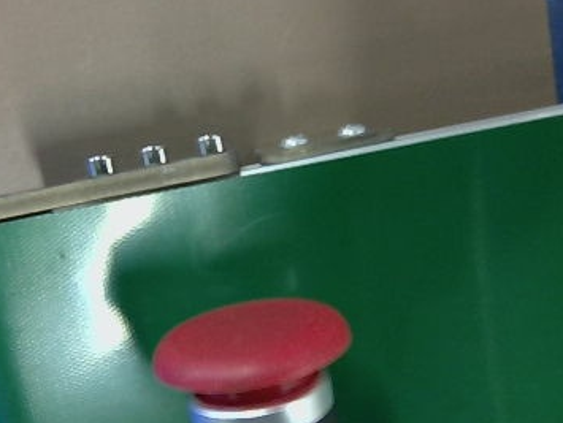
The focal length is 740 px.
(1) Guess how far pixel (216, 338) is from the lens. A rough figure will do. Reply in plain English.
Solution: The camera is separated from pixel (216, 338) by 15 cm.
(2) How far apart are pixel (108, 319) and pixel (535, 141) in real space, point to point? A rough figure will do. Reply in plain English.
Solution: Pixel (108, 319) and pixel (535, 141) are 12 cm apart.
(3) What's the depth to pixel (108, 319)? A rough figure will do. Reply in plain English.
Solution: Pixel (108, 319) has a depth from the camera of 19 cm.
(4) How far is pixel (149, 70) from me, looking through this camera? A rough figure will do. Reply in plain English.
Solution: The camera is separated from pixel (149, 70) by 25 cm.
